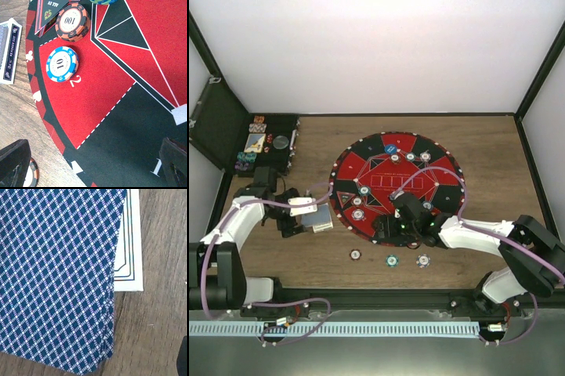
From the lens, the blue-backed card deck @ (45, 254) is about 11 cm away.
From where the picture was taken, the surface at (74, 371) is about 12 cm away.
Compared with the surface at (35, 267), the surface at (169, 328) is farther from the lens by 4 cm.
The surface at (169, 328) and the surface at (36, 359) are 8 cm apart.
